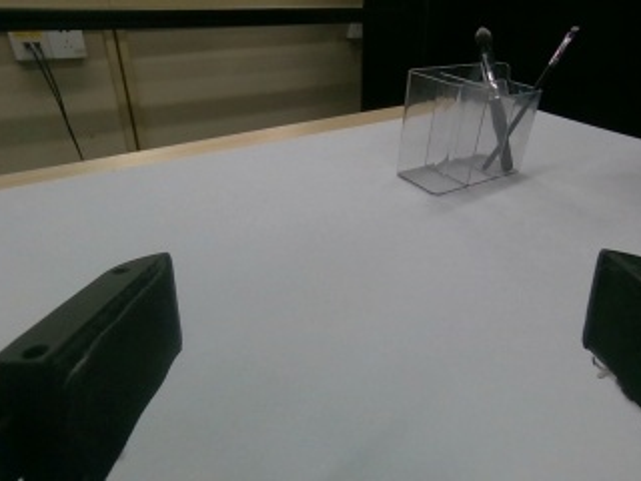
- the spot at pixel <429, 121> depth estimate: 0.377m
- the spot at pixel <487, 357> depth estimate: 0.231m
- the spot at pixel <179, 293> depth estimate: 0.271m
